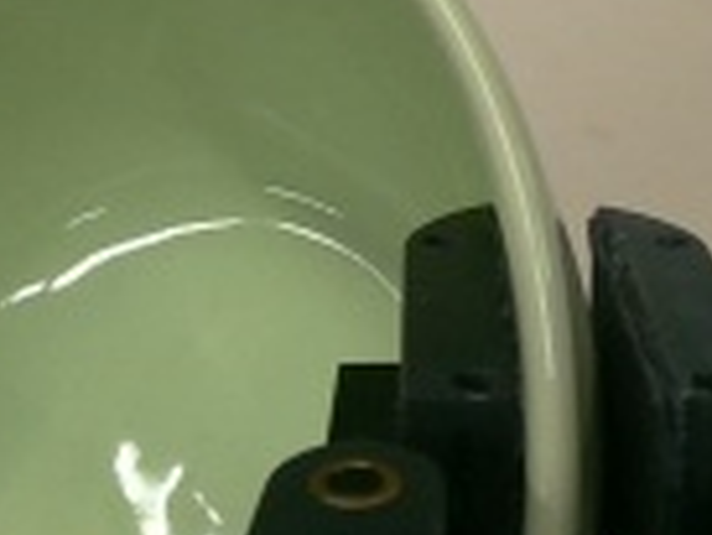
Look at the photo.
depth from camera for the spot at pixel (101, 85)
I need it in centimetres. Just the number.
11.8
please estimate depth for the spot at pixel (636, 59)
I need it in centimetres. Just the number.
20.3
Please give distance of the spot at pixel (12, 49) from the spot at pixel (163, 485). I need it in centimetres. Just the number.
5.0
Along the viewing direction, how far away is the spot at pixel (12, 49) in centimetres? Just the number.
11.5
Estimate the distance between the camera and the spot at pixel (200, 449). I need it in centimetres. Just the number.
12.9
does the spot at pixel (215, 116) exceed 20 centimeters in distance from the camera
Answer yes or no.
No.
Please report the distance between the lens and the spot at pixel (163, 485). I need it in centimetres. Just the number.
12.9
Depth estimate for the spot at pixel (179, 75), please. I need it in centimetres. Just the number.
11.4
